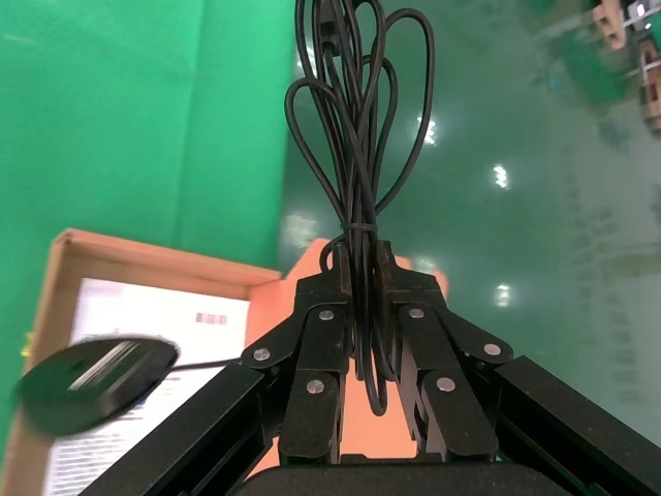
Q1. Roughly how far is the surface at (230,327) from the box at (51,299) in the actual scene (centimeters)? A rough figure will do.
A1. Close to 15 cm.

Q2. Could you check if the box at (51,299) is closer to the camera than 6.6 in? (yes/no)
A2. no

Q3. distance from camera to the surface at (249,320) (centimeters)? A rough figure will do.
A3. Its depth is about 42 cm.

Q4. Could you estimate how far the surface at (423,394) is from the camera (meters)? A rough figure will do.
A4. I'd say 0.09 m.

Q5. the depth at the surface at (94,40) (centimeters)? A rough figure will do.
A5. 38 cm.

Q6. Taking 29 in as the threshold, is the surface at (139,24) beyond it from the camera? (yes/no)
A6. no

